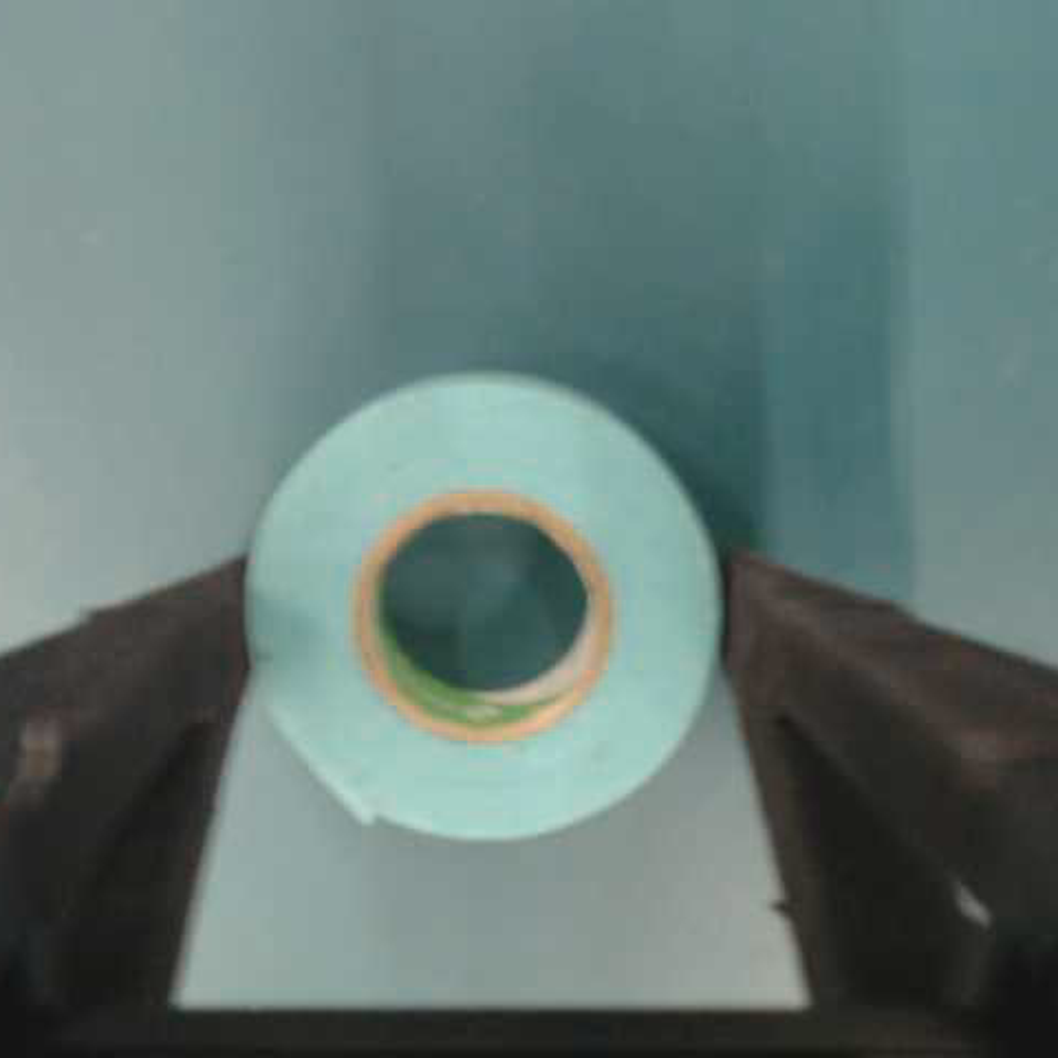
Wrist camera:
[request] Find the true width of the teal tape seen at (463, 435). Roughly is fine. Tell me briefly.
[reply] Roughly 0.05 m.
